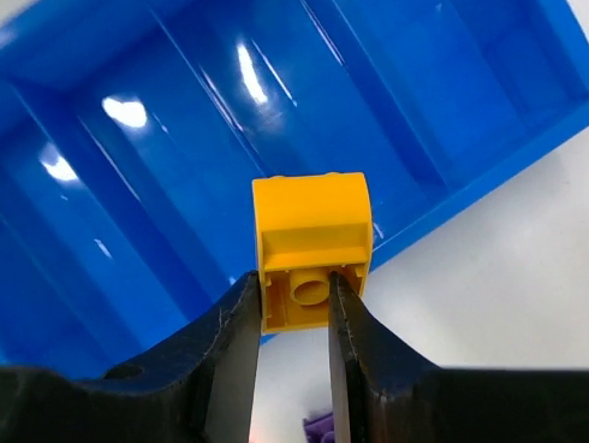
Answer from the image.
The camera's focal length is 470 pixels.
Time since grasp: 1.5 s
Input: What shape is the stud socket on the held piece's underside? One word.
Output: Round
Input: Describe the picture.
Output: A black gripper holds a yellow-orange toy brick over the edge of a blue compartmented tray on a white surface.
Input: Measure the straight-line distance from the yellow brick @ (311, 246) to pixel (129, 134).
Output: 22.1 cm
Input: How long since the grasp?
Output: It has been 1.5 seconds since the grasp.
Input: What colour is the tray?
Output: Bright blue
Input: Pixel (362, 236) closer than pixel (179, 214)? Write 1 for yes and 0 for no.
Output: 1
